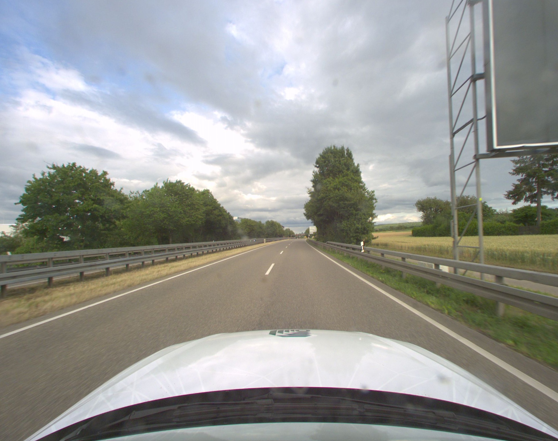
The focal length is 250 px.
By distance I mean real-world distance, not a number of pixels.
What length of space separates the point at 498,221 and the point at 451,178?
51161 millimetres

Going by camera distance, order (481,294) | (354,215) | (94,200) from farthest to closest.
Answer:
(94,200), (354,215), (481,294)

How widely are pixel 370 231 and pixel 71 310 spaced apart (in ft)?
72.9

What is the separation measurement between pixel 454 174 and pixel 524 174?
142 feet

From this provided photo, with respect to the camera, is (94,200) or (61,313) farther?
(94,200)

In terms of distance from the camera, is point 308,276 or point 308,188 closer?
point 308,276

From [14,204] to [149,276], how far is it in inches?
940

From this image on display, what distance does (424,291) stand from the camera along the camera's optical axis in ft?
20.8

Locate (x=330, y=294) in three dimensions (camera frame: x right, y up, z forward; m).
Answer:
(1.32, -1.88, 6.27)

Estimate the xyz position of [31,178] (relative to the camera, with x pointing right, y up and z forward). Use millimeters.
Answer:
(-22972, 3785, 24315)

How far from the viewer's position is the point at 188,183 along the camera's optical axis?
1749 inches

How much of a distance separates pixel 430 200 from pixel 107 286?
243 feet

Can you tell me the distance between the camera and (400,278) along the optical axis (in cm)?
825

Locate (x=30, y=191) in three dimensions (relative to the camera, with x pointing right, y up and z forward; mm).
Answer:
(-22263, 2472, 23406)

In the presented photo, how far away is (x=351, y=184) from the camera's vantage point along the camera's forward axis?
28567mm

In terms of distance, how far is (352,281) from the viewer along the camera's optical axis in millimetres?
8015

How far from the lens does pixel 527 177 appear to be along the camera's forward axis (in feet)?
118

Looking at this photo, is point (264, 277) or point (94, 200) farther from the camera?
point (94, 200)

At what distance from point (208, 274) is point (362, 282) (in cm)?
602

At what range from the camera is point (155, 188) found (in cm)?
4433

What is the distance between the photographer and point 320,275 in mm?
9354

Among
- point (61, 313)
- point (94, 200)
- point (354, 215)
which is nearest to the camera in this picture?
point (61, 313)

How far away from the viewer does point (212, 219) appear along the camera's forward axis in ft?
182
